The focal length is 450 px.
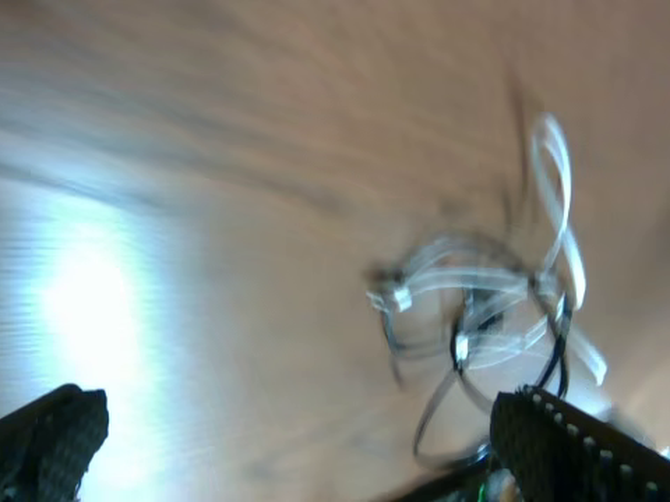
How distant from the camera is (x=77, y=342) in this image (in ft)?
0.607

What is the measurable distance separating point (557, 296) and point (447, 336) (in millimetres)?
140

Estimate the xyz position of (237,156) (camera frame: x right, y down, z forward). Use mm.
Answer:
(-38, -37, 176)

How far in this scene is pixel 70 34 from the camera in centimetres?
12.5

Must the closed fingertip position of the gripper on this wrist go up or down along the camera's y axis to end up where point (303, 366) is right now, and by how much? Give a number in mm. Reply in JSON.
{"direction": "down", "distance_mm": 38}

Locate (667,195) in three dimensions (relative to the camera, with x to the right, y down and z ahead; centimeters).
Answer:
(30.3, -5.0, 43.4)

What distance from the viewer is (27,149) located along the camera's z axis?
0.442 ft

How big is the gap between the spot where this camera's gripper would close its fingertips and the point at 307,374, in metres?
0.203

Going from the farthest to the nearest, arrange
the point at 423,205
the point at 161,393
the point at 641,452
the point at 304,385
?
1. the point at 304,385
2. the point at 423,205
3. the point at 161,393
4. the point at 641,452

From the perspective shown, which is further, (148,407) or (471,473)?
(471,473)

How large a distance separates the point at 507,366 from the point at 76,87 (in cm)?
46.2

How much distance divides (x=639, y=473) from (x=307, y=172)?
15.8 cm

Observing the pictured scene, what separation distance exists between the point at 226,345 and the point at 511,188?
7.75 inches

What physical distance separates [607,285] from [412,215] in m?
0.341

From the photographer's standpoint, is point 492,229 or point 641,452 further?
point 492,229

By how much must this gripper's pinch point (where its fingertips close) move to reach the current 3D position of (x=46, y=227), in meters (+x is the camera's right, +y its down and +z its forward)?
(-0.093, -0.042, 0.057)

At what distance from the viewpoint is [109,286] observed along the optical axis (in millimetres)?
178

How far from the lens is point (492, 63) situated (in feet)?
0.723

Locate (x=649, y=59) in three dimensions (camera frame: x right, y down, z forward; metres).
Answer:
(0.191, -0.117, 0.289)

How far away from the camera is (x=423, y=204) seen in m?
0.254

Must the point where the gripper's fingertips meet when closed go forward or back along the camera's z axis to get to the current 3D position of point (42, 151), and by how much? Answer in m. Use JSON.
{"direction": "forward", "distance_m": 0.043}

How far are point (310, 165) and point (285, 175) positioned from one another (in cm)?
1.2

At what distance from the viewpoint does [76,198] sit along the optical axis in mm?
151

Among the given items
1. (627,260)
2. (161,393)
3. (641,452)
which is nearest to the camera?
(641,452)

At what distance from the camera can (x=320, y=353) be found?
0.286 m

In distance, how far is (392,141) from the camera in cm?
21.5
